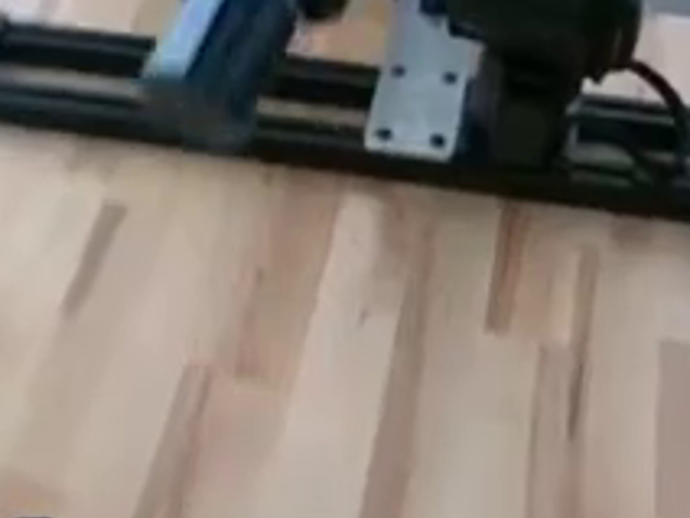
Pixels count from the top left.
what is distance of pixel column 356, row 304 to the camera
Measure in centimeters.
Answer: About 55.7 centimeters.
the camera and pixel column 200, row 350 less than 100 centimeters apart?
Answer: Yep.
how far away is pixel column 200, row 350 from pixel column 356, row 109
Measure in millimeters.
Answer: About 191 millimeters.
